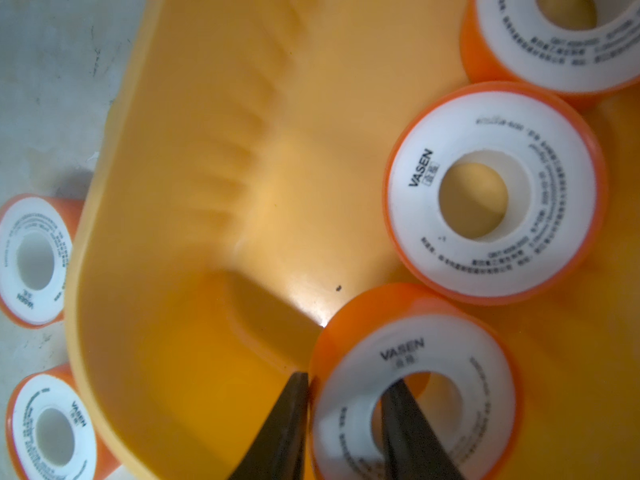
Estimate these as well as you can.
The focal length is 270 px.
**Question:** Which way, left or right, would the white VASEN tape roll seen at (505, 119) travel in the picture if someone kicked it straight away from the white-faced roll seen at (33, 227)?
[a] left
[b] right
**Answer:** b

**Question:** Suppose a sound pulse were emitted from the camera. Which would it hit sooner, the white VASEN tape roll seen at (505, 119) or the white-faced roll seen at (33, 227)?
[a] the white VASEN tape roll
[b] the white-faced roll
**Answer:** a

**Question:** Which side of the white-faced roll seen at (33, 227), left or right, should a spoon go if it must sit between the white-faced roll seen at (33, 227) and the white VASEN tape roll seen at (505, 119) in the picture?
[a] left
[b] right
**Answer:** b

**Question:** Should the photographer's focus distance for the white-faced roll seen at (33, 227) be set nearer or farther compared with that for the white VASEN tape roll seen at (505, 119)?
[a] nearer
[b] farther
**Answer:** b

